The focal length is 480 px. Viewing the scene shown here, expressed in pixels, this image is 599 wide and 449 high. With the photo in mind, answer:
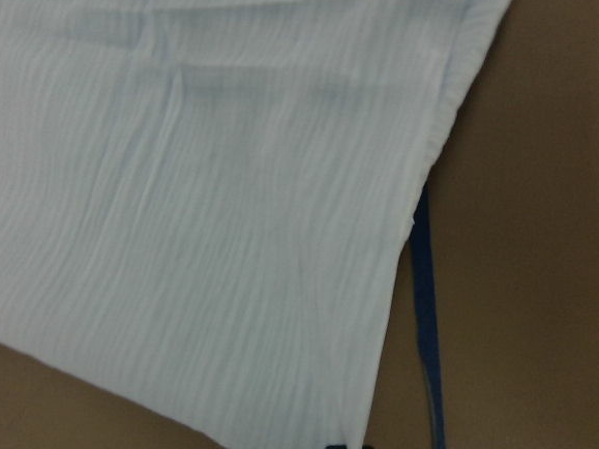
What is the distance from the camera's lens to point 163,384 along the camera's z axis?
248 millimetres

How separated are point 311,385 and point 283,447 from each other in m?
0.03

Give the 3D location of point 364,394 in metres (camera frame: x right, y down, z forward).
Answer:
(0.029, 0.075, 0.211)

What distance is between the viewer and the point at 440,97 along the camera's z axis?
0.21m

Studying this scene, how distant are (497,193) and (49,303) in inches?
9.17

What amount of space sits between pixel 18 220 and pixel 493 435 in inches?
10.39

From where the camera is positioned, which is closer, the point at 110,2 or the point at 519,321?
the point at 519,321

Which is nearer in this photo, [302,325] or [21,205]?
[302,325]

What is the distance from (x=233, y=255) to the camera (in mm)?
237

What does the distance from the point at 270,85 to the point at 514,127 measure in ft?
0.36

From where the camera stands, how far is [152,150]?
240 mm

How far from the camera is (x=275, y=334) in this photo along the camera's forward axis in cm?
23.2

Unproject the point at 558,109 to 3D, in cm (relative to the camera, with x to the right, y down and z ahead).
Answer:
(11.1, -5.0, 20.2)

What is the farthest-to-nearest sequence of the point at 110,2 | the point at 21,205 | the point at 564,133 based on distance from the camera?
the point at 21,205, the point at 110,2, the point at 564,133

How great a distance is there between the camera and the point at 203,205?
23.8 cm

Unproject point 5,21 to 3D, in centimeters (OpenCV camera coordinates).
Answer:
(-15.3, -10.6, 24.9)

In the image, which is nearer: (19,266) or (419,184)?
(419,184)

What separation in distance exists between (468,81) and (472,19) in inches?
1.04

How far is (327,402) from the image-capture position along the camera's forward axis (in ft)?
0.71

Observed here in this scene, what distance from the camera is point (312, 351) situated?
0.22m

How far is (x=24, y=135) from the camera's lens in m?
0.25

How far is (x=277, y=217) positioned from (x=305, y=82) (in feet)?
0.21

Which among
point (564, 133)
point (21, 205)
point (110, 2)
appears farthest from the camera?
point (21, 205)
